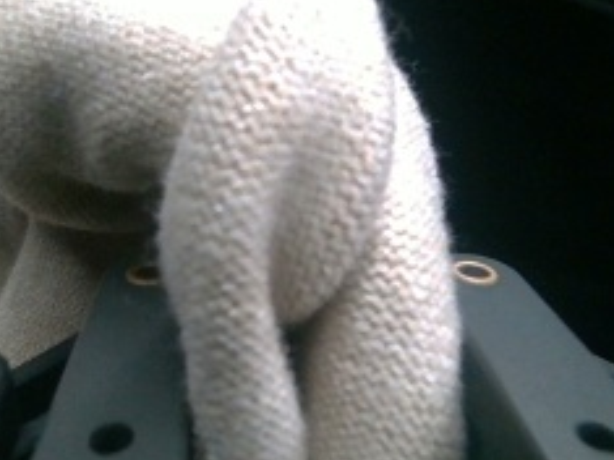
Input: So how far away from us is the point at (325, 296) in this picture?
Output: 6.6 centimetres.
Input: Guess how far the point at (367, 301) is from the lens.
Output: 6.7 centimetres.
Input: How far from the camera would you say the point at (445, 312) is?
Output: 7.0 centimetres.
Input: What's the range from the camera to the point at (474, 390)?
Output: 6.9 centimetres.
Input: Tell me how far into the scene the point at (215, 288) sits, measured from the camera.
Output: 6.0 centimetres.
